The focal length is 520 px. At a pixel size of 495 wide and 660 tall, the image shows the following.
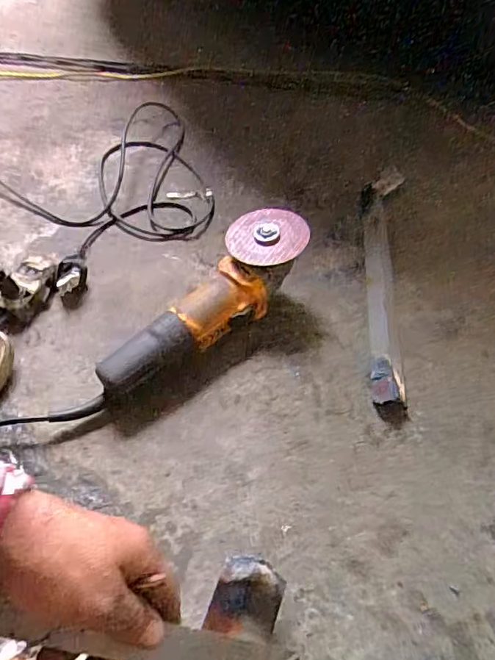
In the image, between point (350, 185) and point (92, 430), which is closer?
point (92, 430)

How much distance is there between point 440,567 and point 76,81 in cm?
108.0

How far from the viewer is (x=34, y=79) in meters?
1.090

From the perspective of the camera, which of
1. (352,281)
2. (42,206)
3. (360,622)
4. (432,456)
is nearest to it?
(360,622)

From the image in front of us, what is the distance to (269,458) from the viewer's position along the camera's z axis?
0.531m

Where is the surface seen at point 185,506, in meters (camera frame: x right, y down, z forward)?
(-0.060, 0.169, 0.503)

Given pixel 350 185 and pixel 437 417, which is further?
pixel 350 185

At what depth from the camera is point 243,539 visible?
1.581 feet

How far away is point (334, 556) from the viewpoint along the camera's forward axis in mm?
470

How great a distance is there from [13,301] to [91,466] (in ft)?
0.789

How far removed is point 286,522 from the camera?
0.489 metres

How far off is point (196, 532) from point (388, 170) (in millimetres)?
593

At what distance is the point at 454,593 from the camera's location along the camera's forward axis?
1.485 ft

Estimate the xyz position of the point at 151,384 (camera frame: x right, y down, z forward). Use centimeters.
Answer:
(-10.3, 5.9, 56.3)

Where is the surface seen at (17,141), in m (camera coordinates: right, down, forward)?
(-0.414, -0.339, 0.943)

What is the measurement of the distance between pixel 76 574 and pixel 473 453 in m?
0.419

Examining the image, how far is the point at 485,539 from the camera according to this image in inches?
19.04

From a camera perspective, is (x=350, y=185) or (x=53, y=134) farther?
(x=53, y=134)

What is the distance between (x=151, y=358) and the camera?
1.814ft

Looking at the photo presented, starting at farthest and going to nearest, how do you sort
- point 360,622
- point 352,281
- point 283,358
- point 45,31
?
1. point 45,31
2. point 352,281
3. point 283,358
4. point 360,622

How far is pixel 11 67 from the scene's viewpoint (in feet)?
3.663

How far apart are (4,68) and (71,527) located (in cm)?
114.8

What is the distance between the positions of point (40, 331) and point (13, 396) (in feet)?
0.324
